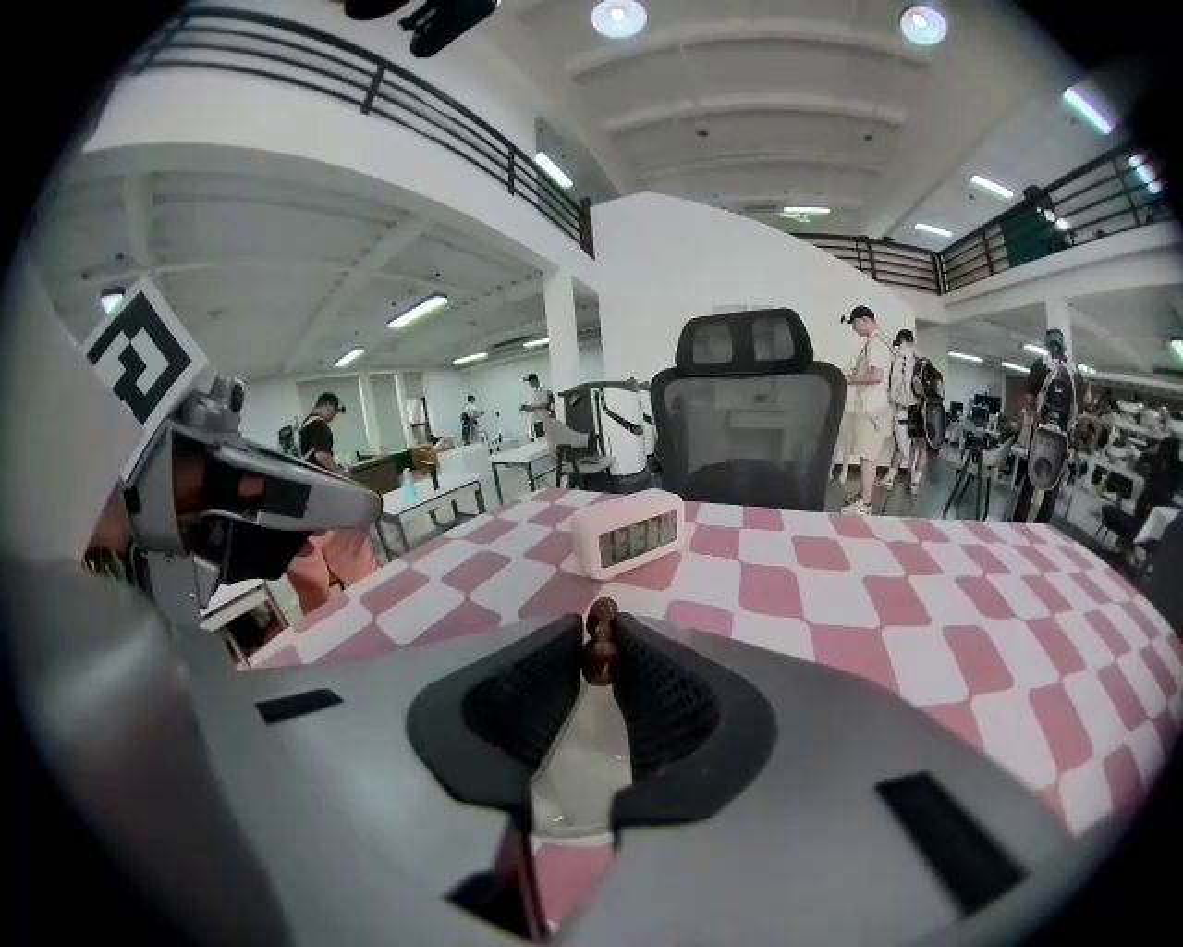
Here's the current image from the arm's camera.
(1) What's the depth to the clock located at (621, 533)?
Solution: Depth: 0.31m.
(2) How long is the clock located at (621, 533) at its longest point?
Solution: Probably 0.14m.
